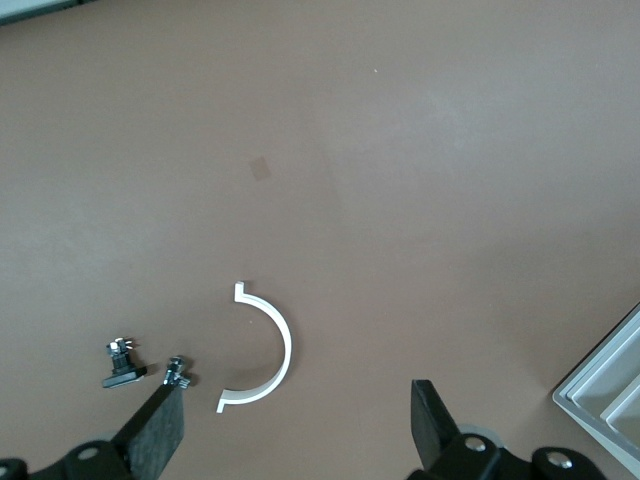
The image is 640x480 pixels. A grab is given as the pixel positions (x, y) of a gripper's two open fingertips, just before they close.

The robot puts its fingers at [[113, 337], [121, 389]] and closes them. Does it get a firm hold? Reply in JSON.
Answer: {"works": true}

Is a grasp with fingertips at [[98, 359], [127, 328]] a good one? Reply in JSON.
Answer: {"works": true}

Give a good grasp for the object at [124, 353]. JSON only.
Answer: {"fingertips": [[98, 384], [138, 351]]}

